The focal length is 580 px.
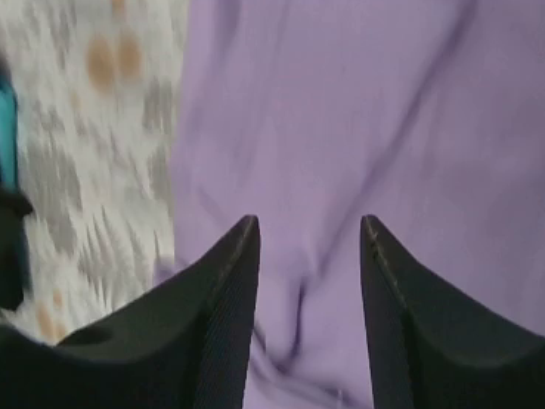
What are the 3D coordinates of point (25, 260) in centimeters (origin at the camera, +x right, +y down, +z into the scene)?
(-24.5, 5.5, 60.2)

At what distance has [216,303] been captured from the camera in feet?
0.300

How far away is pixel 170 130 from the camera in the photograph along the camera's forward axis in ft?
1.196

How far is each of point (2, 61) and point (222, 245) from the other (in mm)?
505

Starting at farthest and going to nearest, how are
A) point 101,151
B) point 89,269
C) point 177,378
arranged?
point 89,269 > point 101,151 > point 177,378

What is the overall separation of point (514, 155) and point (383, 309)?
128 mm

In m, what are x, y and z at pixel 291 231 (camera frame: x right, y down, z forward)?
(0.010, 0.013, 0.302)

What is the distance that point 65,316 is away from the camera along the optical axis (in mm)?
556

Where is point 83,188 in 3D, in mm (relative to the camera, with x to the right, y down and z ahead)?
(-150, -14, 473)

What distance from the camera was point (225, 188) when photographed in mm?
336

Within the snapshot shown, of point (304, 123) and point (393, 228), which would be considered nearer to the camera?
point (393, 228)

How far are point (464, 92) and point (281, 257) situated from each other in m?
0.139

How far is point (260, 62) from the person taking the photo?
292 millimetres

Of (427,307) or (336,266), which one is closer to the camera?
(427,307)

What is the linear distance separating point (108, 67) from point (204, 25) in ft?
0.378

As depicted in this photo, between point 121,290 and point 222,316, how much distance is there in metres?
0.382

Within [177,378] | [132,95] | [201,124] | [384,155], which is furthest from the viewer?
[132,95]

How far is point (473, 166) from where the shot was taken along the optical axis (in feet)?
0.717

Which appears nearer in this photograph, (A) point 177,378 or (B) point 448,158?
(A) point 177,378

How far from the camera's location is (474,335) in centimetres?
7.4

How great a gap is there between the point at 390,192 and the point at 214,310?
6.81 inches

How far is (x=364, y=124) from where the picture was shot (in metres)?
0.253

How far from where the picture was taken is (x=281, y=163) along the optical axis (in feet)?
0.974
